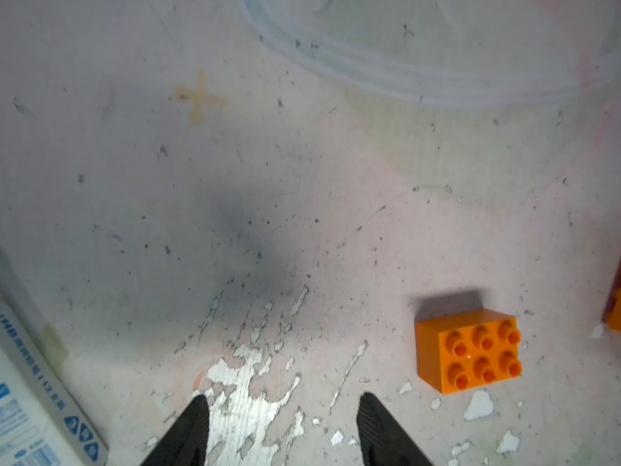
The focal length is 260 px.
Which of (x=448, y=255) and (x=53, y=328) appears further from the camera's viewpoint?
(x=448, y=255)

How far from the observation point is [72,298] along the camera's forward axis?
10.9 cm

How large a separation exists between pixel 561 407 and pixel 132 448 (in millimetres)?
266

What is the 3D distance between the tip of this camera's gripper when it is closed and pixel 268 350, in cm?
4.4

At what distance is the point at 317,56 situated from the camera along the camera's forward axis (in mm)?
142

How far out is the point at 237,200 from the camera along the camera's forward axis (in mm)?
130

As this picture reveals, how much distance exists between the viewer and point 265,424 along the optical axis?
0.437ft

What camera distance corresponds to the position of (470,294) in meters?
0.168

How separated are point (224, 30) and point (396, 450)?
0.170 metres

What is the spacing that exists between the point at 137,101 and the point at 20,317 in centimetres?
10.6

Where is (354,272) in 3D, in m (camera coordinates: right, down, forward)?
(0.023, 0.021, 0.147)

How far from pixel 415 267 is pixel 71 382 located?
0.185 metres

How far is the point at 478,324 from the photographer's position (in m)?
0.147

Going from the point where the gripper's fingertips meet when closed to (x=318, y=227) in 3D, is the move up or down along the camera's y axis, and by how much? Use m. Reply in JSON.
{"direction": "up", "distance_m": 0.058}

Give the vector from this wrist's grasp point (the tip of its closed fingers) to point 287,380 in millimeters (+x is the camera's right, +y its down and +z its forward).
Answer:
(-3, 19, 45)

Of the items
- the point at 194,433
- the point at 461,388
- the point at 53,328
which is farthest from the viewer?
the point at 461,388

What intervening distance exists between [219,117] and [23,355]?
0.130m

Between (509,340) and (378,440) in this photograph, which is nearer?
(378,440)

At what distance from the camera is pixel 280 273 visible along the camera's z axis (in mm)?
136

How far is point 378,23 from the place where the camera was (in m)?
0.151

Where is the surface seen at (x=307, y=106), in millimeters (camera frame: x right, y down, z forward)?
(-3, -61, 140)

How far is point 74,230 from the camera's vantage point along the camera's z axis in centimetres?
11.0

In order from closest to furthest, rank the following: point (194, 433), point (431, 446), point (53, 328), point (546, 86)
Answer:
point (194, 433), point (53, 328), point (431, 446), point (546, 86)

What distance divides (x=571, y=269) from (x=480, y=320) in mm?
89

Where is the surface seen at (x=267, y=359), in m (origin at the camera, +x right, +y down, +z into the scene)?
(-0.023, 0.063, 0.134)

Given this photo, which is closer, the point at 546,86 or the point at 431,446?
the point at 431,446

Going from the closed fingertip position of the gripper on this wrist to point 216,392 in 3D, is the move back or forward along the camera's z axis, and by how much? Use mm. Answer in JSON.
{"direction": "forward", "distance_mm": 35}
